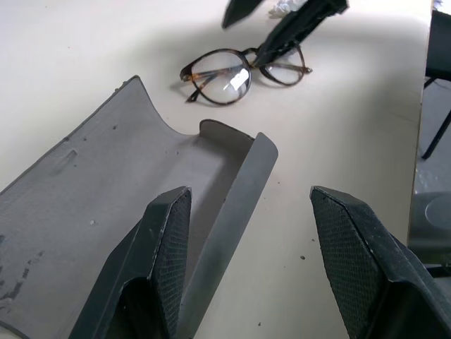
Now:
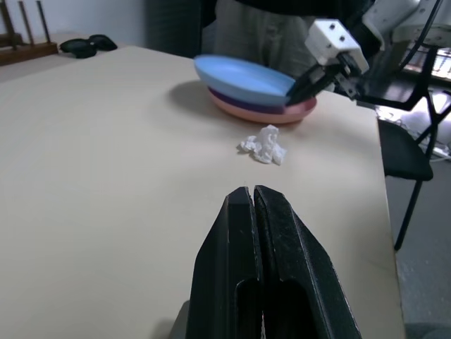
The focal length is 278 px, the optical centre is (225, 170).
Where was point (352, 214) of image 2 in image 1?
[384, 75]
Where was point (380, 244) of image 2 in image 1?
[408, 101]
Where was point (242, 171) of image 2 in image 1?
hidden
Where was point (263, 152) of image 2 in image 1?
hidden
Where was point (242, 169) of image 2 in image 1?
hidden
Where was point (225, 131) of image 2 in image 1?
out of view
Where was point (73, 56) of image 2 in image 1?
out of view
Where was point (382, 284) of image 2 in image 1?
[403, 131]
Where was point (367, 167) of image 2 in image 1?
[409, 35]
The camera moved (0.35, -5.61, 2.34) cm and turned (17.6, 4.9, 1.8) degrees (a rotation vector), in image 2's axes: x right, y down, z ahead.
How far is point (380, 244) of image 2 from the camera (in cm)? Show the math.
In image 1: (408, 101)
Lens distortion: small
Without the rotation = (408, 101) rotated by (-17.6, -4.9, -1.8) degrees = (370, 184)
Disparity in y = 184 - 244 = -60 px
Pixels from centre = 184 - 170 = 14 px
Depth = (focal length · move down - pixels from centre · move ahead) / disparity = (278 · (-5.61) - 14 · 2.34) / (-60) = (-1559.58 - 32.76) / (-60) = -1592.34 / (-60) = 26.5 cm
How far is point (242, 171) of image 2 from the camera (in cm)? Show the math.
In image 1: hidden, so can't triangulate
Depth ≈ 32.2 cm
